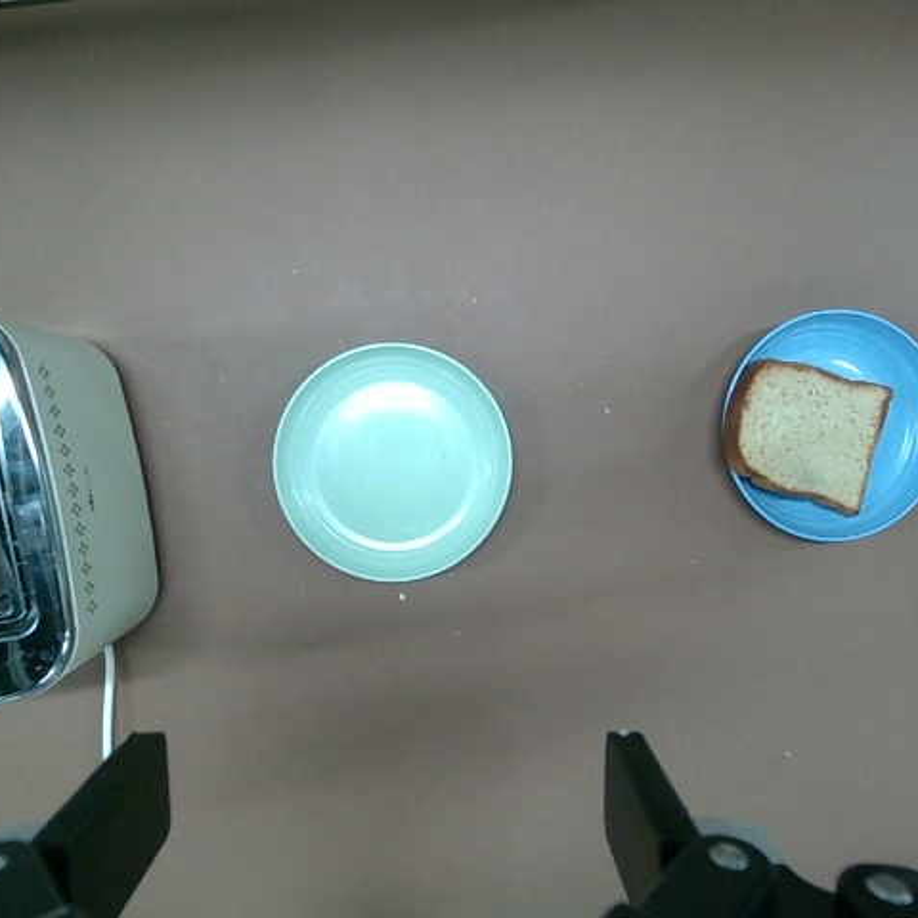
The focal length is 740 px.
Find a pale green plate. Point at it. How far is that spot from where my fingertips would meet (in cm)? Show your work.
Where the fingertips would meet: pixel (390, 747), depth ~ 16.4 cm
Pale green plate: pixel (394, 440), depth ~ 63.1 cm
Forward = object depth - fingertip depth = 63.1 - 16.4 = 46.7 cm
Right of the fingertips ~ -2.5 cm
Down from the fingertips ~ -8.5 cm
Straight-line distance = sqrt(forward**2 + right**2 + down**2) = sqrt(46.7**2 + (-2.5)**2 + (-8.5)**2) = 47.5 cm
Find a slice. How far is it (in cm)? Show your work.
Pixel: (802, 425)
Edge pixels: (726, 412), (874, 452)
Apparent size = sqrt((874 - 726)**2 + (452 - 412)**2) = 153 px
Actual size ~ 13.3 cm
Depth = focal length * actual size / apparent size = 740 * 13.3 / 153 = 64.3 cm
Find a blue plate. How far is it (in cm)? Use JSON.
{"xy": [857, 345], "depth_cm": 64.0}
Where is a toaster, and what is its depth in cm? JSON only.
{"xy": [2, 425], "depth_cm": 44.7}
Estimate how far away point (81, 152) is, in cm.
61.6
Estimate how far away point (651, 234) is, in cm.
63.8
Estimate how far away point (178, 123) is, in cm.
61.8
